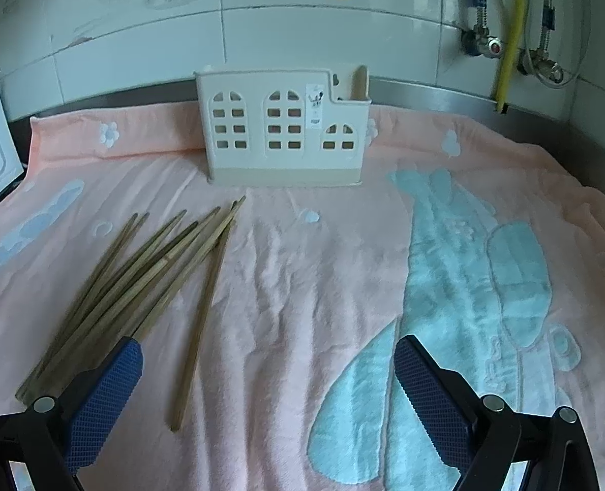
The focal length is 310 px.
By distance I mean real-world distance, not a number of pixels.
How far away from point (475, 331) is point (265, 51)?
44.5cm

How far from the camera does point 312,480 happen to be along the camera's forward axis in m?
0.135

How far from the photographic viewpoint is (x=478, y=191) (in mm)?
391

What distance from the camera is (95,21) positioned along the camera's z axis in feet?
1.094

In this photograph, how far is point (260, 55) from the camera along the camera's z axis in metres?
0.407

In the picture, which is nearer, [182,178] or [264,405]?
[264,405]

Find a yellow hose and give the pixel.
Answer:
(518, 2)

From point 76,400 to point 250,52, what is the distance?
0.480 meters

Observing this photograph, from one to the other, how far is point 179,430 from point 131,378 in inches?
3.52

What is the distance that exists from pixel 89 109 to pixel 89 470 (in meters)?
0.524

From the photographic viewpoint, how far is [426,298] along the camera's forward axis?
24.1cm

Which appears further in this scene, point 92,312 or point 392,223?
point 392,223

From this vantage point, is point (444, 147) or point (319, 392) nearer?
point (319, 392)

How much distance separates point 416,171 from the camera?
1.395 ft

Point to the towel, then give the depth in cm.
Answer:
(368,287), 24.9 cm

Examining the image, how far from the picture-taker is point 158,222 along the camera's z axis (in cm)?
31.1

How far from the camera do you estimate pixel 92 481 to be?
0.113 metres

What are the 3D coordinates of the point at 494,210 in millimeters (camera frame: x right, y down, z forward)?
(256, -47, 356)

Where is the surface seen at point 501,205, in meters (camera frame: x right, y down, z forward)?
(0.277, -0.055, 0.367)
